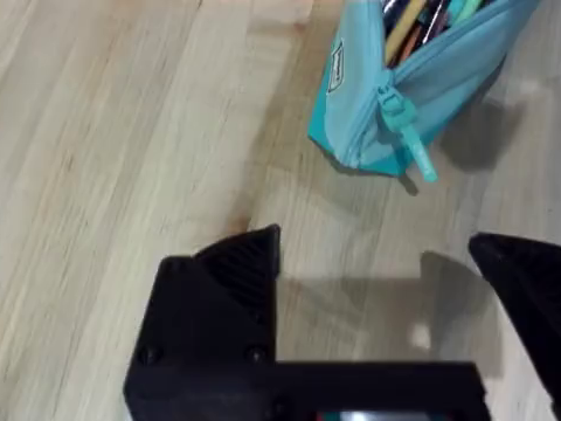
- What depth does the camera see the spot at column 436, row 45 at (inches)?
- 9.2 inches
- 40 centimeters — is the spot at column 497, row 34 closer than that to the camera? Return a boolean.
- True
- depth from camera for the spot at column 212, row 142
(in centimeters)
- 32.4 centimeters
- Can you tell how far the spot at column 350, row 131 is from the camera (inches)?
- 10.4 inches
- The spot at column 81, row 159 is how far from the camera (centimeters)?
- 32.7 centimeters
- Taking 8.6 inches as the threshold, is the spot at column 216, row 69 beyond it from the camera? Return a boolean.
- True
